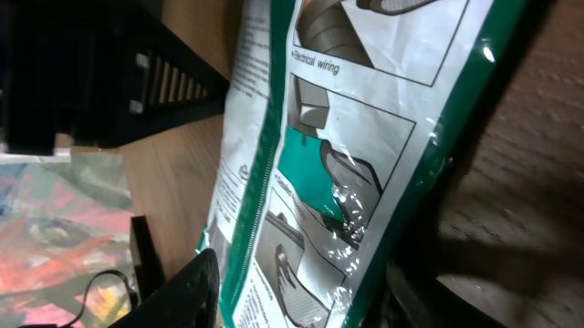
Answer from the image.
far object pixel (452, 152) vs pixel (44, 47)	Pixel (44, 47).
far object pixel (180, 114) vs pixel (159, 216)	Pixel (159, 216).
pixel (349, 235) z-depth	9.6 cm.
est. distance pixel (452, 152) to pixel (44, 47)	13.8 cm.
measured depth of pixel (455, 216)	8.2 cm.
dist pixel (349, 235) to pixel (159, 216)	35.2 cm.
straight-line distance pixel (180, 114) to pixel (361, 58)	10.4 cm.
